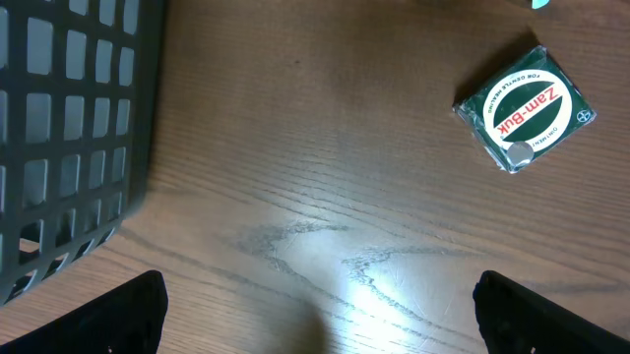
<question>What's the distance to the spot at (465, 59) from the camera position? Tell me briefly.</question>
<answer>The z-distance from the camera to the spot at (465, 59) is 9.4 inches.</answer>
<question>i need the depth for the spot at (484, 145)
Tell me briefly.</question>
<answer>From the viewpoint of this photo, the spot at (484, 145) is 8.9 inches away.</answer>
<question>In this picture, how far from the camera is the spot at (125, 159)? Tell me briefly.</question>
<answer>The spot at (125, 159) sits 9.8 inches from the camera.</answer>
<question>i need the depth for the spot at (422, 162)
Tell me briefly.</question>
<answer>From where the picture was taken, the spot at (422, 162) is about 10.1 inches away.</answer>
